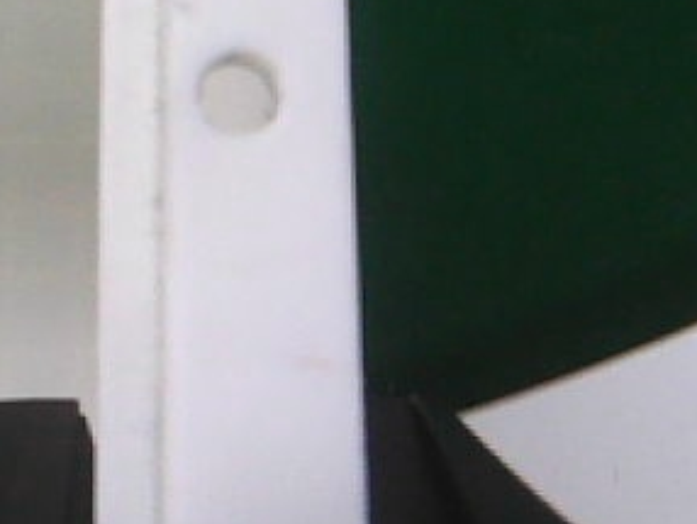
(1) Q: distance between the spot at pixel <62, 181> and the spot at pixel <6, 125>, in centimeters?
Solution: 2.1 cm
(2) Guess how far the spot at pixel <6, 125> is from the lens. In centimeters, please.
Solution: 30.5 cm
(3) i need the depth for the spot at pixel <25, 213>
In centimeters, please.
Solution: 30.2 cm
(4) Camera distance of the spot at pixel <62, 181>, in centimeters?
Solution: 30.4 cm
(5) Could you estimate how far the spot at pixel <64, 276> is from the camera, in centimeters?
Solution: 30.0 cm
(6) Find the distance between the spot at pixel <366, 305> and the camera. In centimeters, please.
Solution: 33.9 cm
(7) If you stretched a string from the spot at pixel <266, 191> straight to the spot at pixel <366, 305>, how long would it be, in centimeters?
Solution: 24.8 cm
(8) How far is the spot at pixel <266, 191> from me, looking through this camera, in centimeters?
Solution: 9.2 cm
